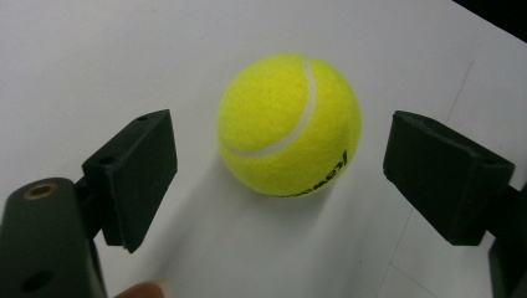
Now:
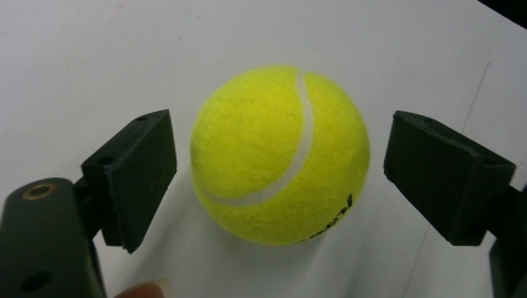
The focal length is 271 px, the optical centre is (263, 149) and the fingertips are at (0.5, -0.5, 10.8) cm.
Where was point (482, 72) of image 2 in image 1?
[467, 69]
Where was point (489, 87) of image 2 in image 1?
[472, 82]
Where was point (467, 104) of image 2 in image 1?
[452, 97]
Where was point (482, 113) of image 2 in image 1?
[466, 105]
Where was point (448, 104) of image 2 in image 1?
[435, 97]
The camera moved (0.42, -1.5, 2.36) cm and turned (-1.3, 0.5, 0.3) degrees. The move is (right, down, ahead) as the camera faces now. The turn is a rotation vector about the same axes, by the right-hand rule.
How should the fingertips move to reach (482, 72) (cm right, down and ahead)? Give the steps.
Same point in image 1: (467, 69)
Lens distortion: small
Corrected for the turn = (467, 69) rotated by (1.3, -0.5, -0.3) degrees = (464, 62)
Parallax in x = 464 − 482 = -18 px
Pixels from centre = 464 − 263 = 201 px
Depth = (focal length × move right − pixels from centre × move ahead) / parallax = (271 × 0.42 − 201 × 2.36) / (-18) = (113.82 − 474.36) / (-18) = -360.54 / (-18) = 20.0 cm
Right of the camera ≈ 16.4 cm
Down from the camera ≈ -5.7 cm
Offset = (right, down, depth) − fingertips = (16.4, -5.7, 20.0) − (0.5, -0.5, 10.8) = (15.9, -5.2, 9.2) cm
Between the fingers? no
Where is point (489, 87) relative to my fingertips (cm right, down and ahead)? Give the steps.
Same point in image 1: (472, 82)
Lens distortion: small
Corrected for the turn = (472, 82) rotated by (1.3, -0.5, -0.3) degrees = (469, 75)
Parallax in x = 469 − 489 = -20 px
Pixels from centre = 469 − 263 = 206 px
Depth = (focal length × move right − pixels from centre × move ahead) / parallax = (271 × 0.42 − 206 × 2.36) / (-20) = (113.82 − 486.16) / (-20) = -372.34 / (-20) = 18.6 cm
Right of the camera ≈ 15.7 cm
Down from the camera ≈ -4.3 cm
Offset = (right, down, depth) − fingertips = (15.7, -4.3, 18.6) − (0.5, -0.5, 10.8) = (15.2, -3.8, 7.8) cm
Between the fingers? no
